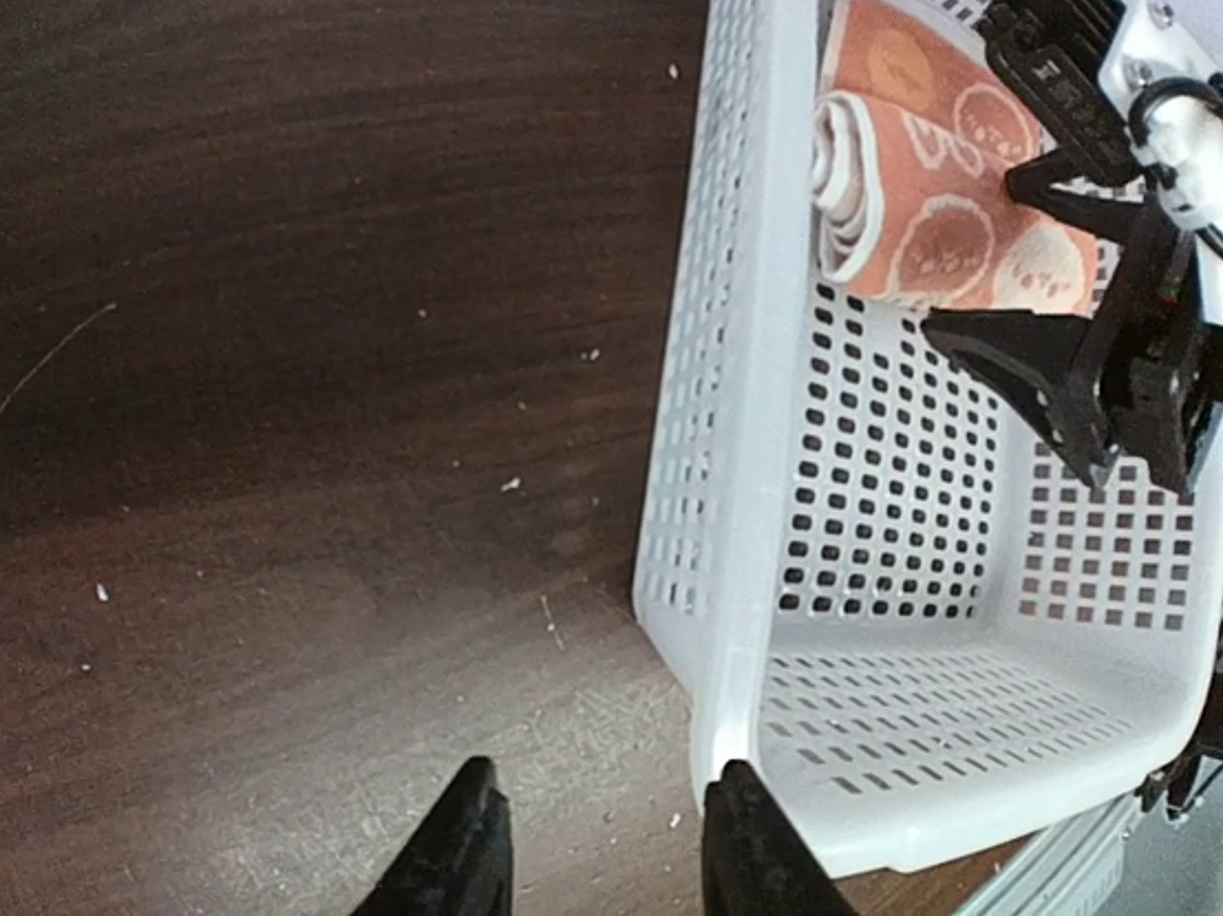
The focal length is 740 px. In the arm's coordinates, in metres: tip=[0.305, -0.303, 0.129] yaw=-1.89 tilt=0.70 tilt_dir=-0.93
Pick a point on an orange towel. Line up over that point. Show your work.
Orange towel: at (921, 133)
Going straight down, the gripper lands at: (423, 645)
Error right in the image ≈ 0.155 m
Error up in the image ≈ 0.170 m
Image right, in the arm's axes = (cos(yaw), sin(yaw)) = (cos(-1.89), sin(-1.89)) = (-0.314, -0.949)
Image up, in the arm's axes = (-sin(yaw), cos(yaw)) = (0.949, -0.314)
Move = error right · image right + error up · image up = 0.155 · (-0.314, -0.949) + 0.170 · (0.949, -0.314) = (0.113, -0.200) m
Target = tip + move = (0.305, -0.303) + (0.113, -0.200) = (0.418, -0.503) m
Distance to move = √(0.113² + (-0.200)²) = 0.230 m
Lined up before the move (within 0.02 m)? 0.230 ≥ 0.02, so no
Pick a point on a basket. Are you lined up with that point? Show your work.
Basket: at (950, 645)
Going straight down, the gripper lands at: (423, 645)
Error right in the image ≈ 0.212 m
Error up in the image ≈ -0.020 m
Image right, in the arm's axes = (cos(yaw), sin(yaw)) = (cos(-1.89), sin(-1.89)) = (-0.314, -0.949)
Image up, in the arm's axes = (-sin(yaw), cos(yaw)) = (0.949, -0.314)
Move = error right · image right + error up · image up = 0.212 · (-0.314, -0.949) + (-0.020) · (0.949, -0.314) = (-0.086, -0.195) m
Target = tip + move = (0.305, -0.303) + (-0.086, -0.195) = (0.219, -0.498) m
Distance to move = √((-0.086)² + (-0.195)²) = 0.213 m
Lined up (within 0.02 m)? 0.213 ≥ 0.02, so no
